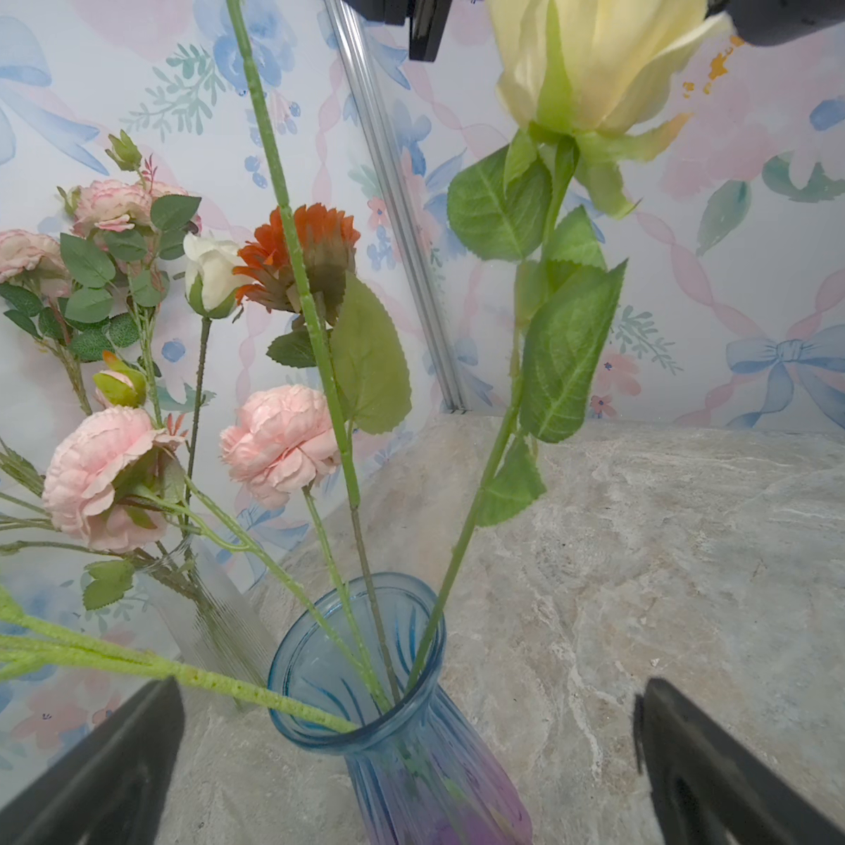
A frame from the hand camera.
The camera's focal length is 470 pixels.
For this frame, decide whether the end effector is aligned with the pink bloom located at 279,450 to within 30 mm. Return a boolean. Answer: False
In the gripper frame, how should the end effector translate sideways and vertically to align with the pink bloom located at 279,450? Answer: Left: 70 mm; down: 42 mm
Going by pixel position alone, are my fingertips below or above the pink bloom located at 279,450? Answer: Below
